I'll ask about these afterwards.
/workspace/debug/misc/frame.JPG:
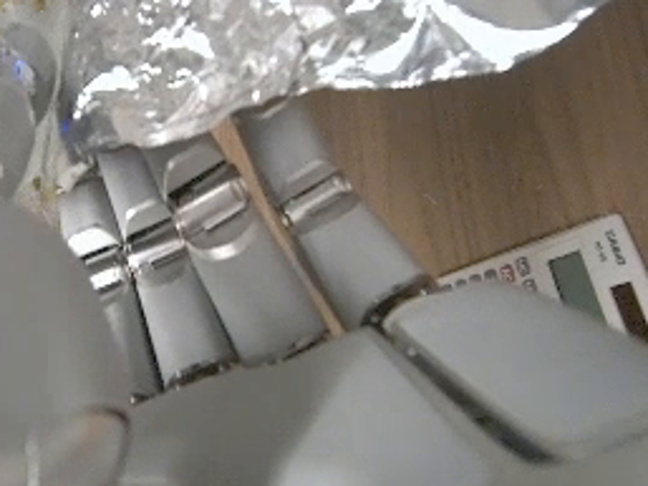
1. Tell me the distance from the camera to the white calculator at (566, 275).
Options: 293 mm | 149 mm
293 mm
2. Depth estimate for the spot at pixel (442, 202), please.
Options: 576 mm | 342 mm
342 mm
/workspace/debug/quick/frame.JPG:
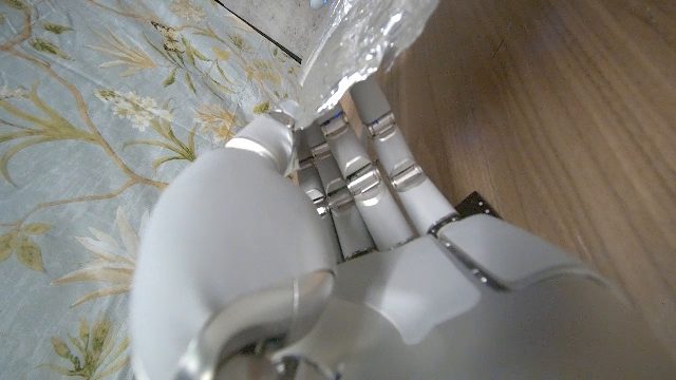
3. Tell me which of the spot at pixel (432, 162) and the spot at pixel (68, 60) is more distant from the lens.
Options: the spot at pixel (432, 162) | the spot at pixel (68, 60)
the spot at pixel (68, 60)
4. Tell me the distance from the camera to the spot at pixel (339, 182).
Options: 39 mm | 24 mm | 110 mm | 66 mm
110 mm
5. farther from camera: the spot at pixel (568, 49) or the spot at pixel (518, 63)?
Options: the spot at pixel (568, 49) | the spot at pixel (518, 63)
the spot at pixel (518, 63)
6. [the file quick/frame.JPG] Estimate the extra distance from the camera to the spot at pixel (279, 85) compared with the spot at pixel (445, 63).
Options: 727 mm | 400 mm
400 mm
